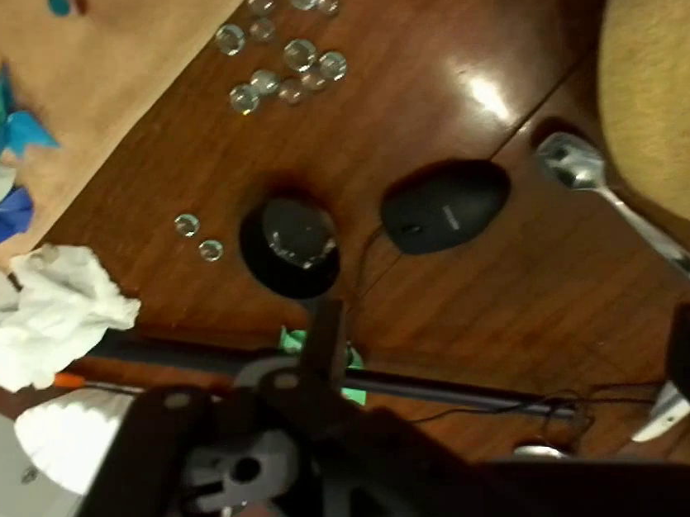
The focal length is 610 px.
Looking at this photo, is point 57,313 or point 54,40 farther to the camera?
point 57,313

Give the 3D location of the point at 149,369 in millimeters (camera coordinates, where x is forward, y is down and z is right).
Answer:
(620, 111, -193)

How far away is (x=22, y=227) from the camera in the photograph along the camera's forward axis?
1.724 ft

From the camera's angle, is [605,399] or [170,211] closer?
[170,211]

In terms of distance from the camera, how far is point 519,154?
1.519 feet

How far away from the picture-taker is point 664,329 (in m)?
0.527

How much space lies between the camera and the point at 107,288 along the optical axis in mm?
562

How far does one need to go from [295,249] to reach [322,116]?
12.0 cm

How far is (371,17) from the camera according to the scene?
42.8 centimetres

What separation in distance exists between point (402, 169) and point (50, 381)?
1.261 feet

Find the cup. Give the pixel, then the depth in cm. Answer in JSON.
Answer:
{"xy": [292, 276], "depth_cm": 52.5}

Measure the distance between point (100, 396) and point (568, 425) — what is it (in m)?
0.461

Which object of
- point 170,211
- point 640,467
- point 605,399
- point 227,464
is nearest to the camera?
point 640,467

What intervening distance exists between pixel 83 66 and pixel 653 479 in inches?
19.05

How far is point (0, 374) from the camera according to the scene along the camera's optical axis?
579 mm

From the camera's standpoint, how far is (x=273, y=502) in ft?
0.382

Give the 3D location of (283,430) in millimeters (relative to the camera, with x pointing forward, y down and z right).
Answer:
(107, 30, -11)

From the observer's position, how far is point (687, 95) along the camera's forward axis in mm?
300
